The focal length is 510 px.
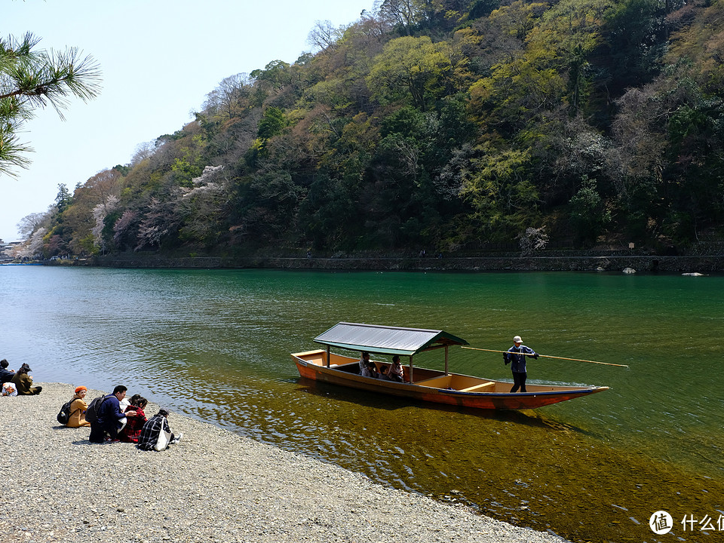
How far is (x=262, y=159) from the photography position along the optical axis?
3079 inches

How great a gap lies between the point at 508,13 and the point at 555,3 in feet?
26.3

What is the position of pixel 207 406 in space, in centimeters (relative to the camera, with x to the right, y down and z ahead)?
(-416, 363, 1368)

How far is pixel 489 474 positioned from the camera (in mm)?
9074

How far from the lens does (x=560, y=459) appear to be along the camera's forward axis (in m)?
9.60

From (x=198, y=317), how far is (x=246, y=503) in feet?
76.9

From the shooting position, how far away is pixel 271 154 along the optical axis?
77.2 metres

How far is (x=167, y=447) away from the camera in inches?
402

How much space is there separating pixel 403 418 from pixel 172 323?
1914 cm

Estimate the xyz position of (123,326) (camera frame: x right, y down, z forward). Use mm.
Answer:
(-12878, 2946, 27589)

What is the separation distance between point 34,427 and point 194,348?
1014cm

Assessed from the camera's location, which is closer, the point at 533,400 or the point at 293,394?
the point at 533,400

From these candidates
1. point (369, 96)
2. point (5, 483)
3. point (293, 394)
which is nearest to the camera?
point (5, 483)

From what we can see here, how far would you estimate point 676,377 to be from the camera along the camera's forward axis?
14666 mm

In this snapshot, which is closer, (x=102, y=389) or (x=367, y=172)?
(x=102, y=389)

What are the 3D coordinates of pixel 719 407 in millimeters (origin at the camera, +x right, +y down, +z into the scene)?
(8532, 3251, 11988)

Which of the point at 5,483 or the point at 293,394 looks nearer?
the point at 5,483

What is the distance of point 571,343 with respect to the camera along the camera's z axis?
767 inches

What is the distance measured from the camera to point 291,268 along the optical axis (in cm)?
7023

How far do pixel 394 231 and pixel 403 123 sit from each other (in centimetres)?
1304

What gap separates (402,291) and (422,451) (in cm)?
2842

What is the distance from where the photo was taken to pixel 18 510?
23.7ft

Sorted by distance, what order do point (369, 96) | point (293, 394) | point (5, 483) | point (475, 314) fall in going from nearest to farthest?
point (5, 483) < point (293, 394) < point (475, 314) < point (369, 96)
